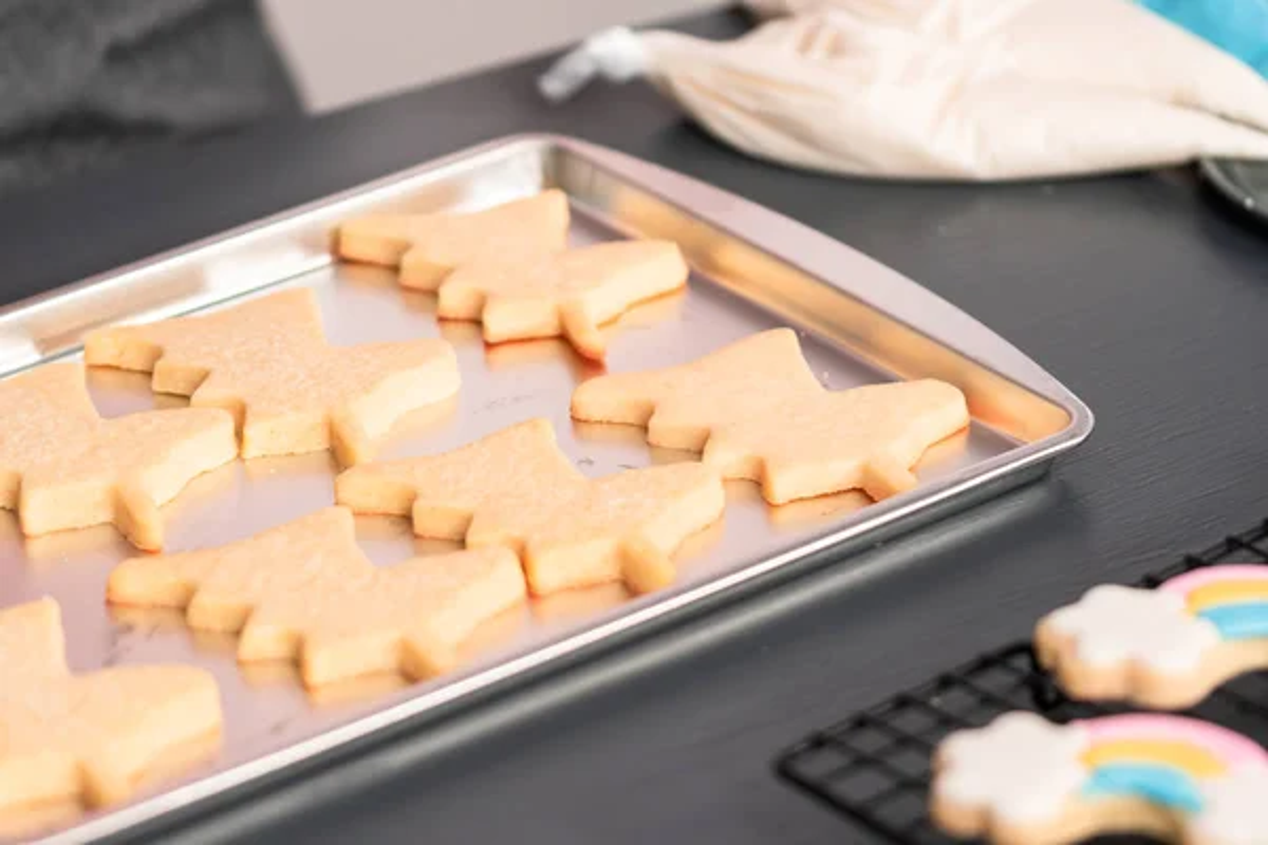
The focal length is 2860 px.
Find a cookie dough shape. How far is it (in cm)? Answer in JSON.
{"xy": [328, 596], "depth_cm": 59.6}
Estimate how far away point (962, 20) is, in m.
0.841
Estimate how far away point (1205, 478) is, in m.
0.640
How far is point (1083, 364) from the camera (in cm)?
70.5
